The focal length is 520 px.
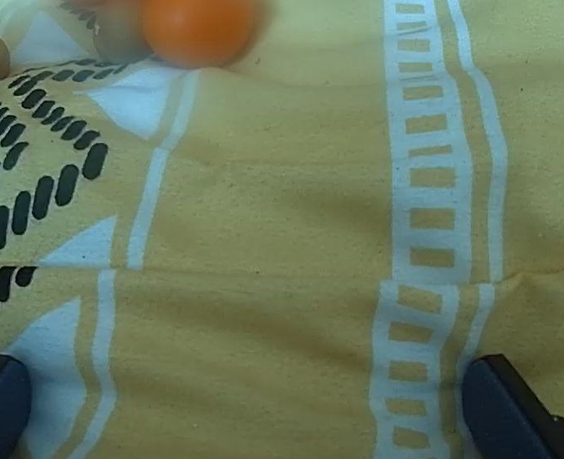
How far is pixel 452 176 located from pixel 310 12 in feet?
0.27

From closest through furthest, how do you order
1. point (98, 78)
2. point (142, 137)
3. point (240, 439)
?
1. point (240, 439)
2. point (142, 137)
3. point (98, 78)

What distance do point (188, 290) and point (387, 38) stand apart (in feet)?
0.32

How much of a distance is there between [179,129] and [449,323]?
3.25 inches

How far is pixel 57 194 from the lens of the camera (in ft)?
0.37

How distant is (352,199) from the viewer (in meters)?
0.11

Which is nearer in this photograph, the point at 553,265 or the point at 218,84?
the point at 553,265

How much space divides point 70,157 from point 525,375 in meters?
0.12

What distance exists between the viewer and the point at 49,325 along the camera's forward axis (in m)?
0.10

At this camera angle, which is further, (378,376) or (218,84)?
(218,84)

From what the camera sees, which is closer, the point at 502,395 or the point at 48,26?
the point at 502,395

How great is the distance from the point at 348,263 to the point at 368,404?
0.097 ft

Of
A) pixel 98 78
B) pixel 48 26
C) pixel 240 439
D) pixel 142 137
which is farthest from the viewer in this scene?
pixel 48 26

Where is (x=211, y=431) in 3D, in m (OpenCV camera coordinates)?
(-0.012, 0.037, 0.087)

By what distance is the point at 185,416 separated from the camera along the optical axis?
0.09 meters

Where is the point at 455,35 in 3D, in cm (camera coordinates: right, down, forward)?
(5.4, -5.9, 14.4)

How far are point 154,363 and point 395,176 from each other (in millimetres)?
66

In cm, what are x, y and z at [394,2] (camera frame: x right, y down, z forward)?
(3.9, -7.6, 15.9)

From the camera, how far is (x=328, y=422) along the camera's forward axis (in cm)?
8.9

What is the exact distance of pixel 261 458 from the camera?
0.279 ft

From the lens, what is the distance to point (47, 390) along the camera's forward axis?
95mm

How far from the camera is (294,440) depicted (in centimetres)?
8.7

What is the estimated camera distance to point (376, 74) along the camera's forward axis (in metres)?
0.14
